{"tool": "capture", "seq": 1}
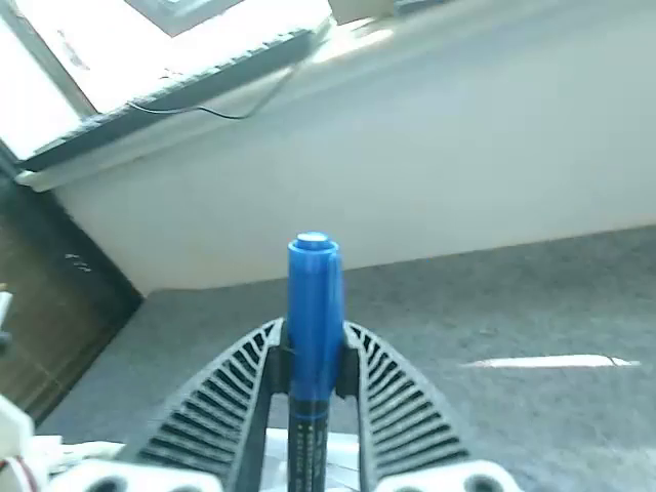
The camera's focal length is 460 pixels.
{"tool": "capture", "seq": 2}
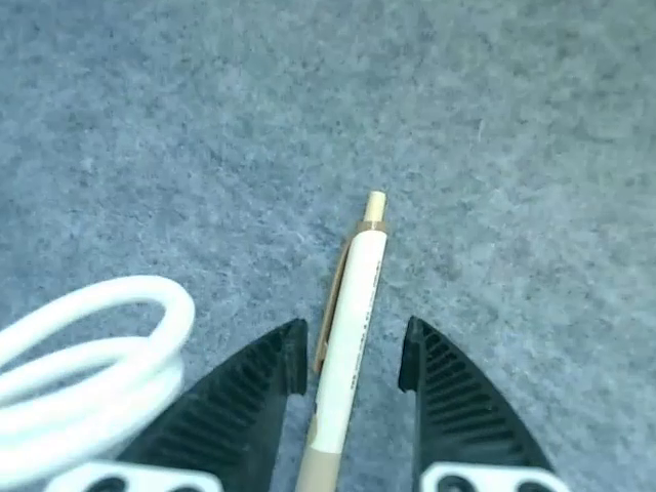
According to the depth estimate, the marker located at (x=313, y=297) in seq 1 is 4.6 inches from the camera.
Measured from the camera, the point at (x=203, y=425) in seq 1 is 3.6 inches away.
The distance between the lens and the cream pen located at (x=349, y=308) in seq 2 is 5.1 inches.
